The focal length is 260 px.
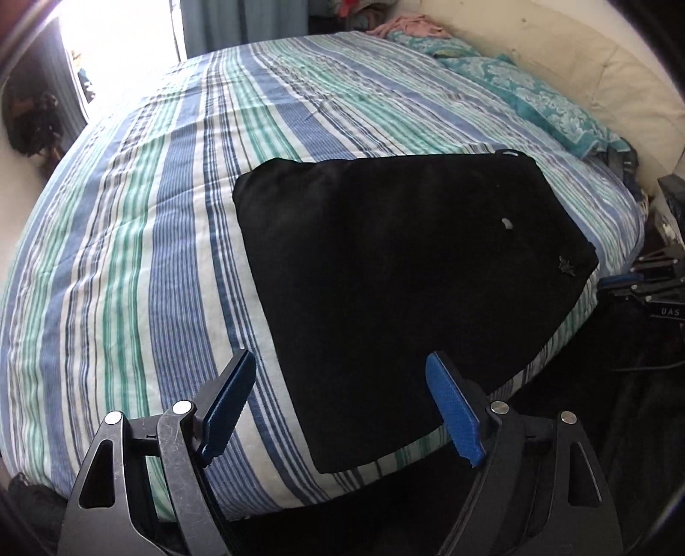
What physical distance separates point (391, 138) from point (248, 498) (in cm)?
45.4

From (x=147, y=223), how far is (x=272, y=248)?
17.8cm

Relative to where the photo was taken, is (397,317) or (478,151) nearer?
(397,317)

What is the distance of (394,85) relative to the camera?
54.2 centimetres

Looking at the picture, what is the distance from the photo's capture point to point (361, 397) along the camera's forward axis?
0.502 ft

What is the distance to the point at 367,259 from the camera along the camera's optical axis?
197 mm

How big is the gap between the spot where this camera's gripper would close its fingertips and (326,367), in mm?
37

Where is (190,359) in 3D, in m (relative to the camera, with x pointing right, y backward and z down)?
(-0.107, -0.165, 0.055)

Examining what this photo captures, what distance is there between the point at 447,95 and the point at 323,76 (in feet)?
1.111

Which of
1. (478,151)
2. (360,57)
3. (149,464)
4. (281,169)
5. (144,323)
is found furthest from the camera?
(360,57)

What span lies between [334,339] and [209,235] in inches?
6.12

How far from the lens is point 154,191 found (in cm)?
27.4

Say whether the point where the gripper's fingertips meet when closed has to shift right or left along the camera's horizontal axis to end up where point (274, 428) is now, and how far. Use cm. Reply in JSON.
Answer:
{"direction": "left", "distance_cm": 4.0}

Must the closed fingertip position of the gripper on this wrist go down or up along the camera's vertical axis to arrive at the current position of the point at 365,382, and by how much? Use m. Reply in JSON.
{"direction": "down", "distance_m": 0.027}

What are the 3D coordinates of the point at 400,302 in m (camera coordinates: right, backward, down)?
(0.044, -0.185, 0.013)

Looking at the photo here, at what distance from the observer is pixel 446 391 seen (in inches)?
3.49

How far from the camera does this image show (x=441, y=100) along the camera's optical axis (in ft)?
1.660

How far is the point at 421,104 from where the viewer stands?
1.556 feet

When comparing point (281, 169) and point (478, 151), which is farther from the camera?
point (478, 151)

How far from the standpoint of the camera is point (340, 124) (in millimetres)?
375

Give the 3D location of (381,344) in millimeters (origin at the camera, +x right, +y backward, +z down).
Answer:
(28, -170, 40)

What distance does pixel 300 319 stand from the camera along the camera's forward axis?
0.583 ft

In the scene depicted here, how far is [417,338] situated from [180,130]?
510mm

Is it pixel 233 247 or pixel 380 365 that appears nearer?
pixel 380 365

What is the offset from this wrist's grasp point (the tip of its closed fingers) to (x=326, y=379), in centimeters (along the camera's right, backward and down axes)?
(-0.8, -2.7, 2.5)

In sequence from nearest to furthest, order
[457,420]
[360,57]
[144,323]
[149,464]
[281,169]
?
1. [457,420]
2. [149,464]
3. [144,323]
4. [281,169]
5. [360,57]

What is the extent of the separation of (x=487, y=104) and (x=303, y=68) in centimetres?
55.4
